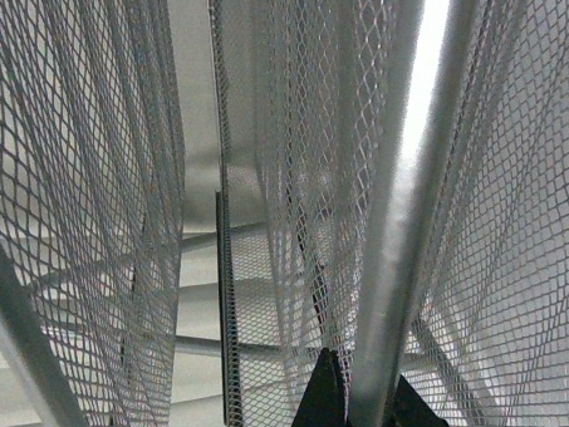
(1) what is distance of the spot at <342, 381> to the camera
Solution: 80 millimetres
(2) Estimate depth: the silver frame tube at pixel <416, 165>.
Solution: 61 millimetres
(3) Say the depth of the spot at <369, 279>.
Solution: 68 millimetres
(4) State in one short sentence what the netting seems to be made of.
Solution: It seems to be made of metal wire.
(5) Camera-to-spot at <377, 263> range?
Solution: 66 millimetres
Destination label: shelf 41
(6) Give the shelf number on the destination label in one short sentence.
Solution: The destination label says shelf 41.
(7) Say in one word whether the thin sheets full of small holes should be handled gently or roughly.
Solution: Gently
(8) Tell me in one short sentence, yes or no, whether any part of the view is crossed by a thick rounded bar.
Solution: Yes, a thick rounded bar crosses the view.
